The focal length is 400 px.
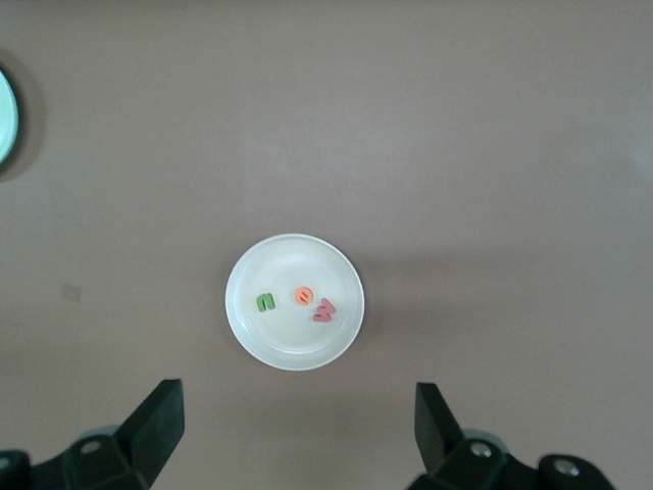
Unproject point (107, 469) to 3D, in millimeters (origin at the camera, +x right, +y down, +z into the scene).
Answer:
(-55, 55, 97)

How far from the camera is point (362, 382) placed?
1.939 ft

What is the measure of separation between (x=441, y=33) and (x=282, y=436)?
2.063ft

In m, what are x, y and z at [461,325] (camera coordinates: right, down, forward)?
(0.193, 0.114, 0.573)

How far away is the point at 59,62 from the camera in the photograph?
0.562 metres

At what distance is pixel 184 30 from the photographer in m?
0.548

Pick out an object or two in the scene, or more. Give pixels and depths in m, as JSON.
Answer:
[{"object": "beige plate", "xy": [295, 350], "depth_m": 0.584}]

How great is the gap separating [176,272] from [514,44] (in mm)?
574

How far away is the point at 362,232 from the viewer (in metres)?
0.567

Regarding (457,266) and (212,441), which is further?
(212,441)

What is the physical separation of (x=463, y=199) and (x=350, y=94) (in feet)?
0.708

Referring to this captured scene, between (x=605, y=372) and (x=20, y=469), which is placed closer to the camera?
(x=20, y=469)

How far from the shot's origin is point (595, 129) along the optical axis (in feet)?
1.754

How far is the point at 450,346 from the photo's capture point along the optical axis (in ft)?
1.895

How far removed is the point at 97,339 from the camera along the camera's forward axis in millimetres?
607

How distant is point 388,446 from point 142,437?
0.560 metres

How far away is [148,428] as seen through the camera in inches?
4.73

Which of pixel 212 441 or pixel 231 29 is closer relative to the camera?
pixel 231 29
